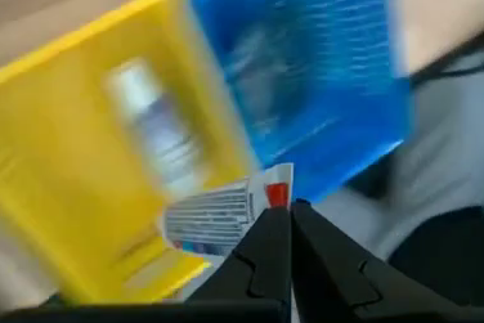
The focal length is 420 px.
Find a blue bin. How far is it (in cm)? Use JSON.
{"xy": [297, 8], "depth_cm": 26.8}
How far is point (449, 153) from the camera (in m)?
0.797
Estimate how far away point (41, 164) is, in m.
0.232
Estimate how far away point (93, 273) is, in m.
0.233
